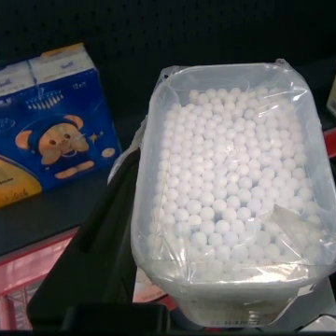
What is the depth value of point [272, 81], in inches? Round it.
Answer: I'd estimate 5 inches.
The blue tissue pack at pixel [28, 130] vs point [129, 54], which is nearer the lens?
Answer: Pretty sure it's the blue tissue pack at pixel [28, 130].
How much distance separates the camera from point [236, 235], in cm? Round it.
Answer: Approximately 9 centimetres.
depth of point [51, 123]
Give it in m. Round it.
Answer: Maybe 0.30 metres.
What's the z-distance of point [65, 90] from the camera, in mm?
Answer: Roughly 285 millimetres.
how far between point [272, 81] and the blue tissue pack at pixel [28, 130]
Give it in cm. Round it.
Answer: Straight line: 25 centimetres.
